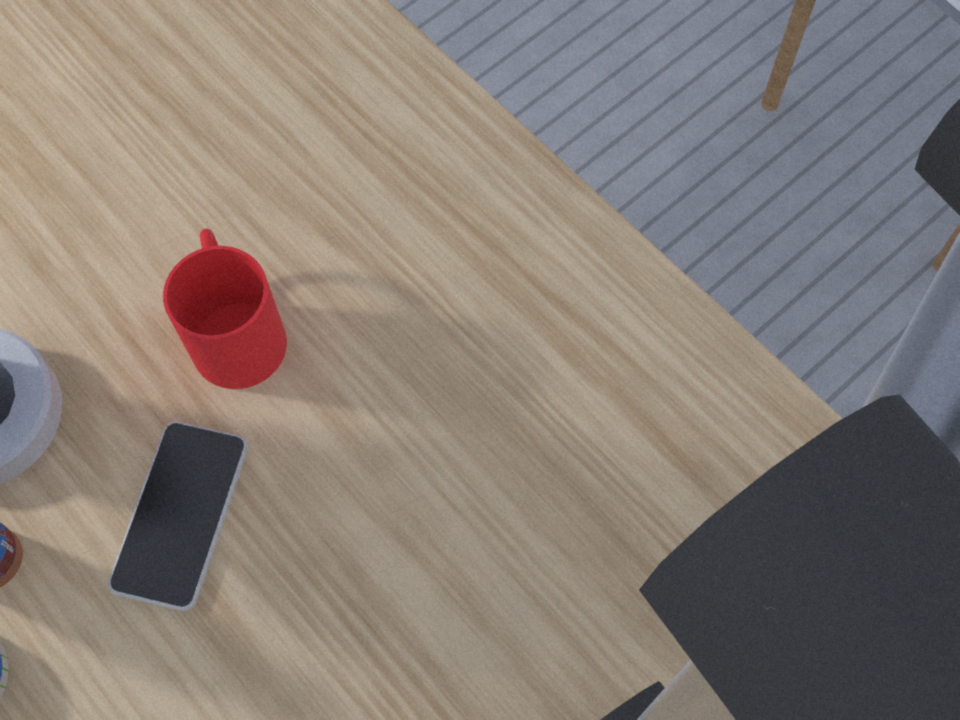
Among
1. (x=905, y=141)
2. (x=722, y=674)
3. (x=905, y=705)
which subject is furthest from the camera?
(x=905, y=141)

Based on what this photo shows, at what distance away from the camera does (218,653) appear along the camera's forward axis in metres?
0.917

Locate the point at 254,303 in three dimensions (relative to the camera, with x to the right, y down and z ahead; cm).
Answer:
(-18.6, -4.7, 102.6)

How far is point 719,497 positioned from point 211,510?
1.287 ft

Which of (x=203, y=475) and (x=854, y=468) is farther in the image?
(x=203, y=475)

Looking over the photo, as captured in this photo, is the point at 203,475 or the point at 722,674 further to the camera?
the point at 203,475

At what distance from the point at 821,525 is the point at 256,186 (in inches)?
32.32

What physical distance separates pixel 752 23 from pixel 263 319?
4.642ft

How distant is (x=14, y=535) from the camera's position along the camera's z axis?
0.945 metres

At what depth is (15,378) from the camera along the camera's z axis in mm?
970

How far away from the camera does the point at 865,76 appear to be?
2.041m

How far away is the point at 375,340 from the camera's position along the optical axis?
1.019 metres

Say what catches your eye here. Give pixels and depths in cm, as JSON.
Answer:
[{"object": "mug", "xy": [222, 306], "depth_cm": 102.7}]

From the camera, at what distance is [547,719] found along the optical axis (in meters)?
0.896

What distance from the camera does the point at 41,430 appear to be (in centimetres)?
95.9

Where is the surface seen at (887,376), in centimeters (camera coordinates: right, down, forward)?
(14.2, 0.6, 43.1)

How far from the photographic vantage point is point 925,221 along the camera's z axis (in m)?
1.929

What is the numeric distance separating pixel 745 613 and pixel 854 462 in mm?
52
